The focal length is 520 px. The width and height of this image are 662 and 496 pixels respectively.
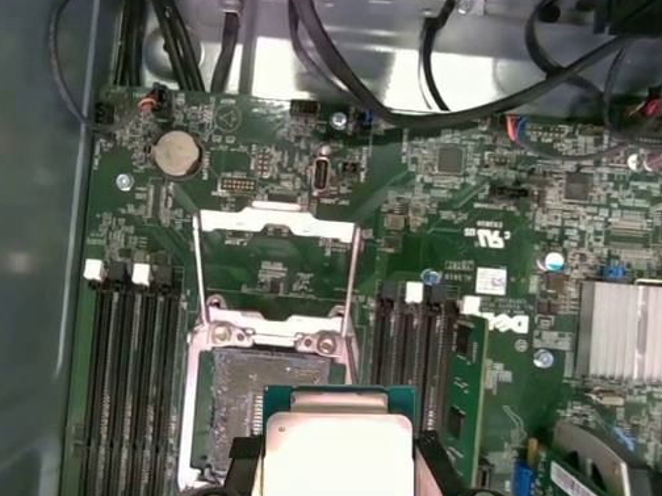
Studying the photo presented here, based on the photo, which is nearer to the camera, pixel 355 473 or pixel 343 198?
pixel 355 473

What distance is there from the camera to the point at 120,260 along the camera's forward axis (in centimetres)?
23.1

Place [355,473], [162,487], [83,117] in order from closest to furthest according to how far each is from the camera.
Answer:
[355,473]
[83,117]
[162,487]

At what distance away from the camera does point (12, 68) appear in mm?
166

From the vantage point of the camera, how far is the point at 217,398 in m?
0.229

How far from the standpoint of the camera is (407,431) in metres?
0.148

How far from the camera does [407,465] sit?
5.79 inches

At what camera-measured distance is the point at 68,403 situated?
23.1 centimetres

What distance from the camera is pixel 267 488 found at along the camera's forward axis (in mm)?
146

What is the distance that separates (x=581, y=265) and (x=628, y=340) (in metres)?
0.037

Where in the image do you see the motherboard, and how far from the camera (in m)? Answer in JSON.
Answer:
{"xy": [507, 204], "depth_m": 0.238}

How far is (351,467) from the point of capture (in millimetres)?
146

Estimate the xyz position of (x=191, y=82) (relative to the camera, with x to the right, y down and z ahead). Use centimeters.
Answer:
(-6.7, -8.0, 24.6)

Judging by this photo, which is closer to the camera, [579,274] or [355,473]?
[355,473]

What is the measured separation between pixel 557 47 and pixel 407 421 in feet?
0.660

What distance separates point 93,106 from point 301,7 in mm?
114

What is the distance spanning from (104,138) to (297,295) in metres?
0.113

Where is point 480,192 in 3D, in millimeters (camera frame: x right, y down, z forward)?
(67, -25, 238)
